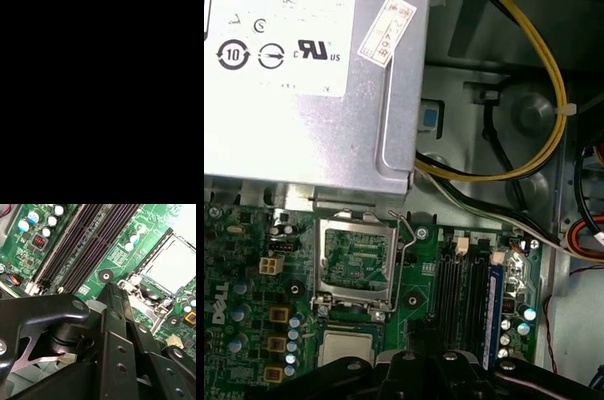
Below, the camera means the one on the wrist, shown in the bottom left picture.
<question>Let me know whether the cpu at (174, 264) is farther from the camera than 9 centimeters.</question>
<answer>Yes.</answer>
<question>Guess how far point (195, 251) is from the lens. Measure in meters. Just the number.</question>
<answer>0.192</answer>
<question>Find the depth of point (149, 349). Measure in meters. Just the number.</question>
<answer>0.110</answer>
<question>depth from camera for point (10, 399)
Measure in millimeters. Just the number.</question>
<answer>62</answer>
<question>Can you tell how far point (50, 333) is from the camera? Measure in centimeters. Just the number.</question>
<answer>10.9</answer>
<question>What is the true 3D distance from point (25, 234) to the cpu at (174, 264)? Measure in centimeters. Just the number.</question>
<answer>11.6</answer>
